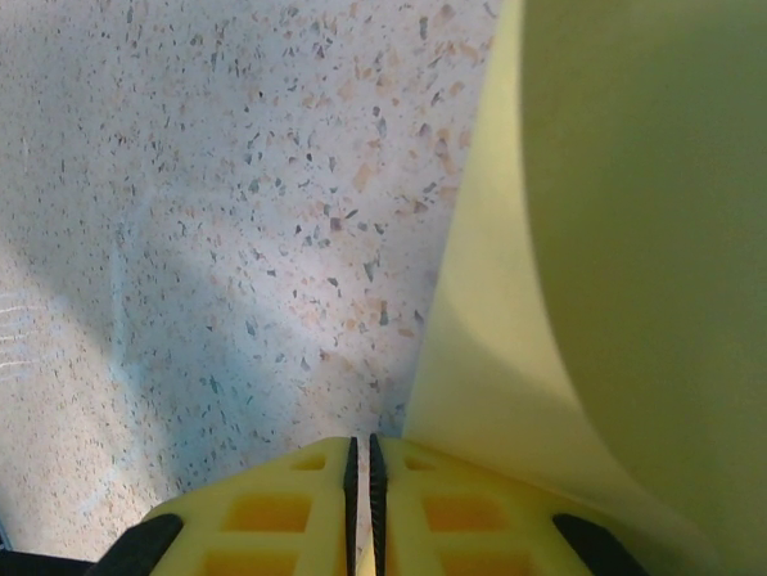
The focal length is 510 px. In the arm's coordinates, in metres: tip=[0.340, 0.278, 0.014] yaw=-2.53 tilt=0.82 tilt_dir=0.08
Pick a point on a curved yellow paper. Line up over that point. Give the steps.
Curved yellow paper: at (600, 311)
Where the gripper would land: (387, 451)
Gap right in the picture ~ 0.040 m
Gap up in the picture ~ 0.032 m
Picture right, in the arm's axes = (cos(yaw), sin(yaw)) = (cos(-2.53), sin(-2.53)) = (-0.819, -0.574)
Picture up, in the arm's axes = (-sin(yaw), cos(yaw)) = (0.574, -0.819)
Move = gap right * picture right + gap up * picture up = 0.040 * (-0.819, -0.574) + 0.032 * (0.574, -0.819) = (-0.014, -0.049) m
Goal = tip + move = (0.340, 0.278) + (-0.014, -0.049) = (0.326, 0.229) m
Length of the move = sqrt((-0.014)**2 + (-0.049)**2) = 0.051 m
Already lined up (within 0.02 m)? 0.051 >= 0.02, so no
